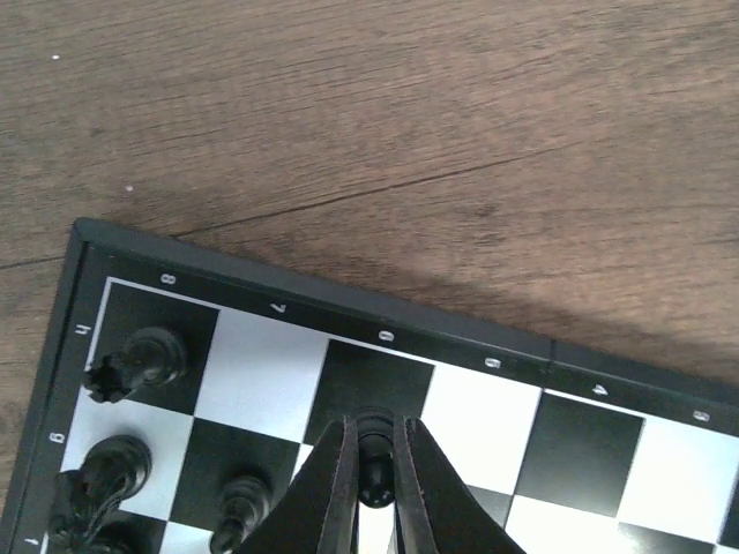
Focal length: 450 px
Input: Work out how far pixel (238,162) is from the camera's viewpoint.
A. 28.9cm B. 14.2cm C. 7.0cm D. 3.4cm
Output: B.
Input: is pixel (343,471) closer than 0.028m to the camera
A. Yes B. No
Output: B.
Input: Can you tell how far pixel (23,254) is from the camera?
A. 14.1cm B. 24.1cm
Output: A.
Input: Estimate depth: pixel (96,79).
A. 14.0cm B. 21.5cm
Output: A.
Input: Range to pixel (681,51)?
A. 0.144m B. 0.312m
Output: A.
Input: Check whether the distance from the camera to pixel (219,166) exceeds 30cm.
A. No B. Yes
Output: A.
